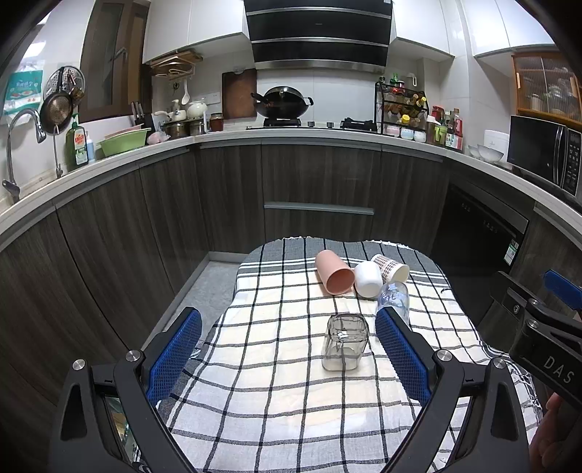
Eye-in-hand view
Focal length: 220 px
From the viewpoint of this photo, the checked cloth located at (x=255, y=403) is 0.285 m away.
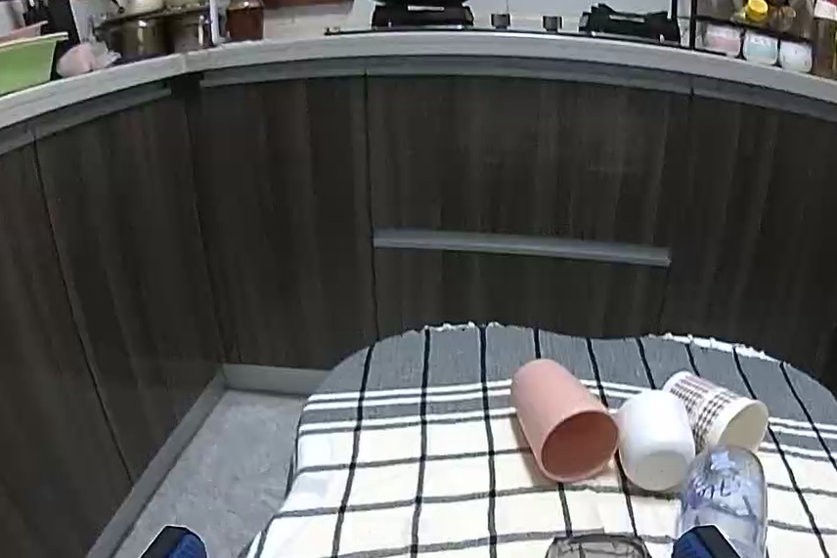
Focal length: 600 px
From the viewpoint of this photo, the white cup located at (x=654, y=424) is 0.480 m away.
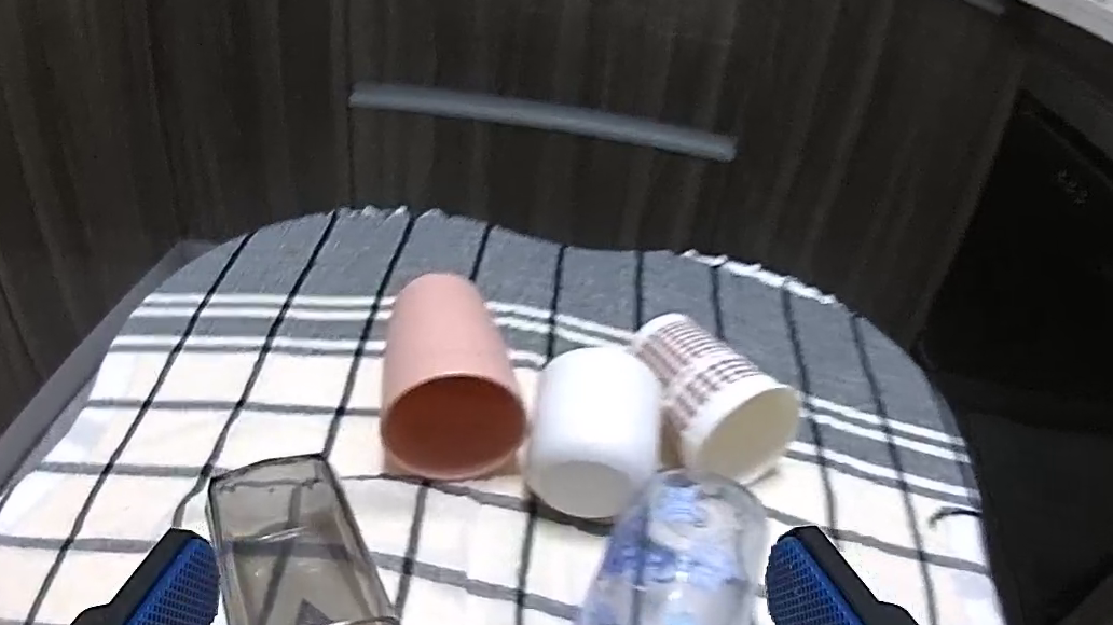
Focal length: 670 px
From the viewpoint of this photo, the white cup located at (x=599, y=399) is 0.319 m away.
